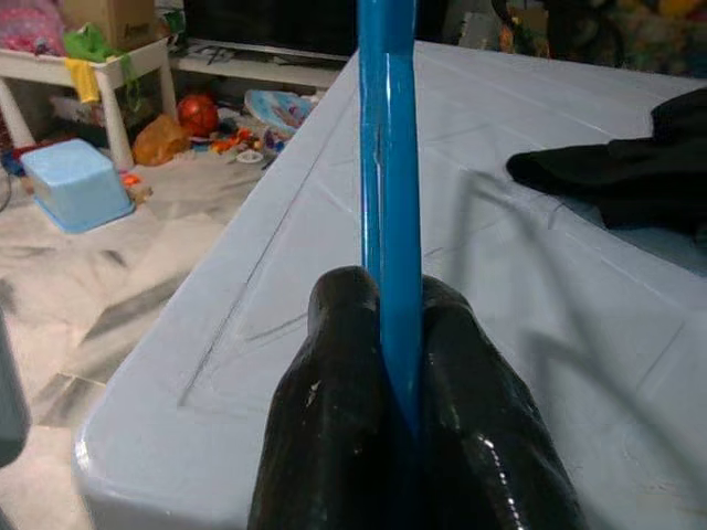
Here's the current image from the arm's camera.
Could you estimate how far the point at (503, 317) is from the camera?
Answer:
~8.4 in
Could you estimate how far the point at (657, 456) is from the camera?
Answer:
~6.4 in
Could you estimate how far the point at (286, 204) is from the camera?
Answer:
~10.9 in
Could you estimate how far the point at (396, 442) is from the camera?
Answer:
~2.5 in
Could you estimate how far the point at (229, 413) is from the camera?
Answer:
~6.2 in
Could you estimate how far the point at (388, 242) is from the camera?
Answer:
~3.0 in
